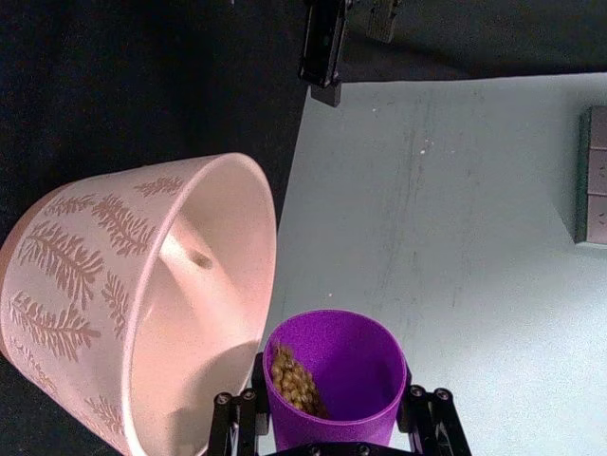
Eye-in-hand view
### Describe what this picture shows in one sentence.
A gripper holds a purple cup with some small brown pieces in it, next to a pale pink pot decorated with leafy sprigs.

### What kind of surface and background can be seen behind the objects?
There is a plain grey surface with black material beside it.

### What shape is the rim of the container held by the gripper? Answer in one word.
Round

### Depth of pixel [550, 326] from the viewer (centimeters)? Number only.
67.5

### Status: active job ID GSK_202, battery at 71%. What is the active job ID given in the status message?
GSK_202

